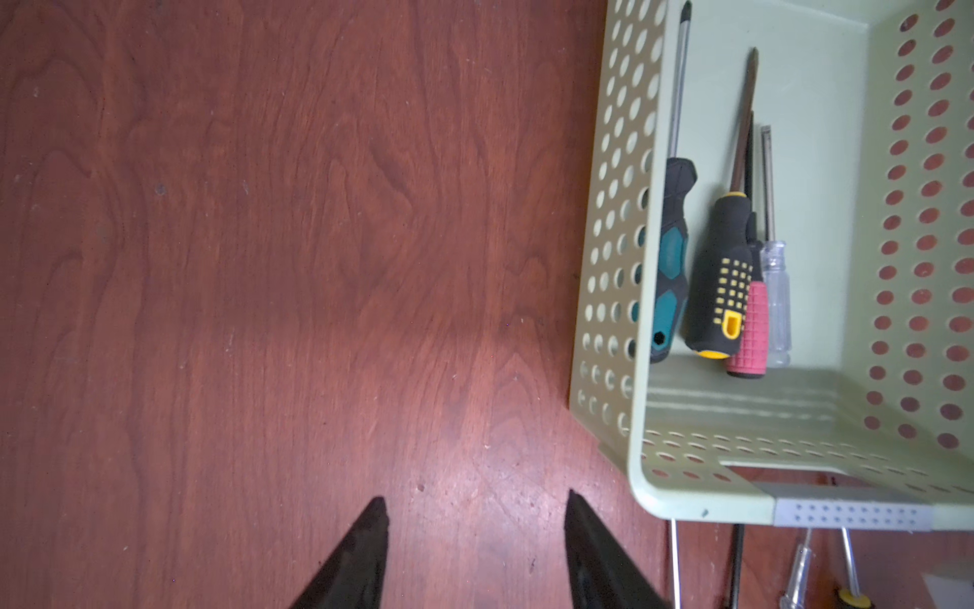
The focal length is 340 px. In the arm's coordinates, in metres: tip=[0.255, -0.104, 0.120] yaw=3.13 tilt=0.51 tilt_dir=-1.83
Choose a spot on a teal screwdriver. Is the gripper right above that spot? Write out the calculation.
Teal screwdriver: pixel (681, 172)
Going straight down, the gripper lands at: (455, 405)
Error right in the picture: about 0.124 m
Error up in the picture: about 0.124 m
Picture right, in the arm's axes = (cos(yaw), sin(yaw)) = (cos(3.13), sin(3.13)) = (-1.000, 0.012)
Picture up, in the arm's axes = (-sin(yaw), cos(yaw)) = (-0.012, -1.000)
Move = error right * picture right + error up * picture up = 0.124 * (-1.000, 0.012) + 0.124 * (-0.012, -1.000) = (-0.125, -0.123) m
New position = tip + move = (0.255, -0.104) + (-0.125, -0.123) = (0.130, -0.227) m
Length of the move = sqrt((-0.125)^2 + (-0.123)^2) = 0.175 m
Lined up (within 0.02 m)? 0.175 >= 0.02, so no
